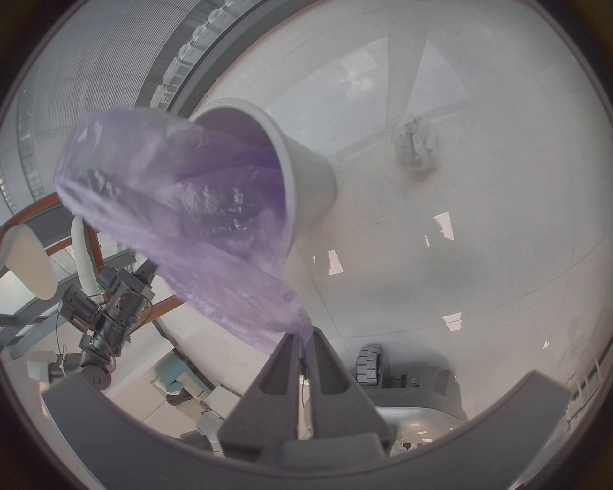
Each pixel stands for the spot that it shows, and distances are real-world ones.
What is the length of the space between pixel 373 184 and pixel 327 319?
0.393 metres

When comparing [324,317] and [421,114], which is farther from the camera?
[324,317]

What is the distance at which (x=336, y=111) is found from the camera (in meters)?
0.283

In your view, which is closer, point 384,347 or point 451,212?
point 451,212

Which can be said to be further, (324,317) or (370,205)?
(324,317)

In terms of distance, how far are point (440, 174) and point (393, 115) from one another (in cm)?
14.5

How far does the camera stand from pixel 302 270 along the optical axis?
45.4cm

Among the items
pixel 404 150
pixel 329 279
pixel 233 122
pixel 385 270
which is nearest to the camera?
pixel 233 122

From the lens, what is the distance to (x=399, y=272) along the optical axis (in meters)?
0.345

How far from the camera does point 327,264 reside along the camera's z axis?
416 mm

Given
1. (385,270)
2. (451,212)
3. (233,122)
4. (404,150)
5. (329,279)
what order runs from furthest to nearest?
(329,279) → (385,270) → (451,212) → (404,150) → (233,122)

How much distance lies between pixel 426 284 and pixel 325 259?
0.251 metres

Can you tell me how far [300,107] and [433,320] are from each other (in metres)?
0.610

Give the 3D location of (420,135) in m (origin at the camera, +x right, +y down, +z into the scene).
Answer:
(0.170, -0.164, 0.188)

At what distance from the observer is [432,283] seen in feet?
1.044

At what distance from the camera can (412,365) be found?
0.409m

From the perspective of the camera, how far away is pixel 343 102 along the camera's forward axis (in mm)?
270

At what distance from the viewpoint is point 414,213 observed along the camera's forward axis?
293 mm

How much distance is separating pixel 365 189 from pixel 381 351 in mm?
452

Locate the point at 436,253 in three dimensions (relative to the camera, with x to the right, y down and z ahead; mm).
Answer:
(280, 17, 297)

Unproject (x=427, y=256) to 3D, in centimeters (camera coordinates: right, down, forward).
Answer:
(26.2, 2.3, 30.8)

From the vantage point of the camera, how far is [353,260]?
0.382 metres

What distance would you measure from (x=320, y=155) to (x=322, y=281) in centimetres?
30.9
